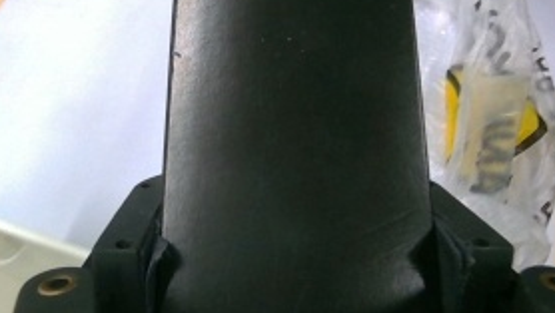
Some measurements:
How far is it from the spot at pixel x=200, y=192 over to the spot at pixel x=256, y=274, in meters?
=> Straight line: 0.019 m.
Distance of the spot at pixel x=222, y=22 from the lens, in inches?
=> 3.8 in or so.
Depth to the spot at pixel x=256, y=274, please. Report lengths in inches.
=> It's roughly 3.1 in from the lens.
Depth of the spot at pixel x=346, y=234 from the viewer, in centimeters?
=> 8.3 cm.
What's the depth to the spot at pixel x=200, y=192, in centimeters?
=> It's about 8.5 cm away.
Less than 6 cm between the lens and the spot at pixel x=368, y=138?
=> No
